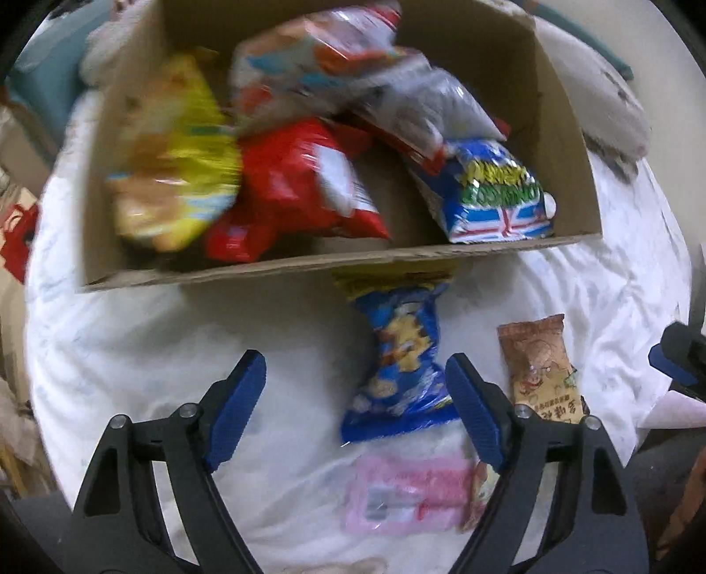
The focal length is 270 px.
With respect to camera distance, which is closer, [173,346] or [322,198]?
[322,198]

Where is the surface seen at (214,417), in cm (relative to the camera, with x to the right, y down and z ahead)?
(-4.2, 4.0, 6.6)

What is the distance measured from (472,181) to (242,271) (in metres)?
0.131

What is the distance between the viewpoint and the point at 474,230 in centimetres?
13.8

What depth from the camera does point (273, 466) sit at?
5.15 inches

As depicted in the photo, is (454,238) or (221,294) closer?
(454,238)

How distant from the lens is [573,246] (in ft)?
0.693

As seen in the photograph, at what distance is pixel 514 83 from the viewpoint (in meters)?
0.157

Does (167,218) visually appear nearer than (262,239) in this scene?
Yes

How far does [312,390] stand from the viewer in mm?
151

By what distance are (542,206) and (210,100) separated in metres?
0.208

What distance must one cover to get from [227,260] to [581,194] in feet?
0.748

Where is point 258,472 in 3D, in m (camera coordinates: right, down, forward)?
(-0.058, 0.114, 0.127)

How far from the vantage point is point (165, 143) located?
0.078 meters

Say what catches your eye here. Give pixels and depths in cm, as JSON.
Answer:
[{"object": "blue bag", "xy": [404, 367], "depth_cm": 12.9}, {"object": "tan packet", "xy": [541, 367], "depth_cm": 15.0}, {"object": "box", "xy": [569, 177], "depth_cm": 13.9}, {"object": "pink packet", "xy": [406, 495], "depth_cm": 13.3}]

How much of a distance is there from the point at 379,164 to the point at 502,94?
0.474 feet

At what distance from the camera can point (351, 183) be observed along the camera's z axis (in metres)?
0.124

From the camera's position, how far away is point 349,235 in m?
0.136
